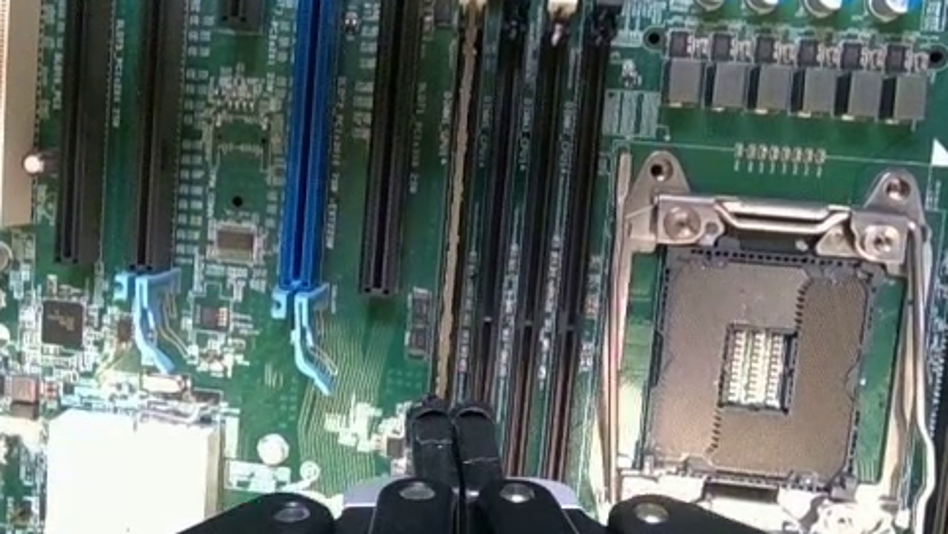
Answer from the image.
- the empty processor socket near <762, 362> width across: 4.7 centimeters
- distance from the empty processor socket near <762, 362> to the ram near <458, 183>: 8.8 centimeters
